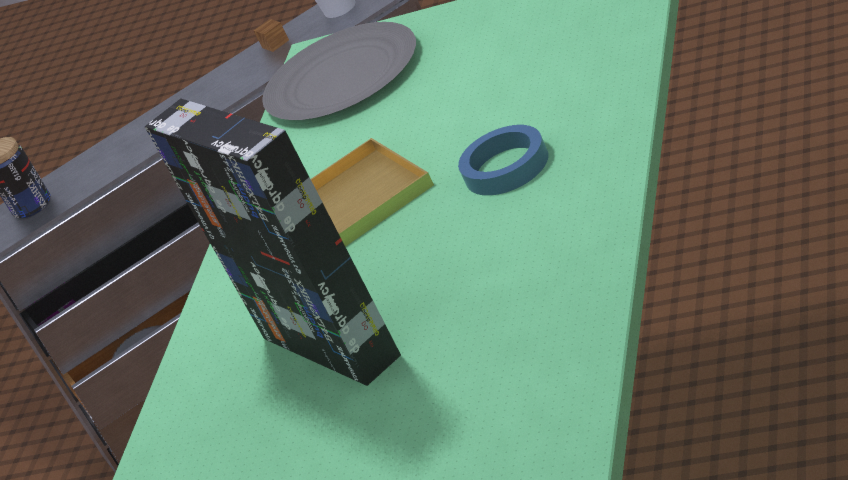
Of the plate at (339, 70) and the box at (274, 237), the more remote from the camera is the plate.
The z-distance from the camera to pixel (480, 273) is 207 cm.
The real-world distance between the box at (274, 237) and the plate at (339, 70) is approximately 71 cm.
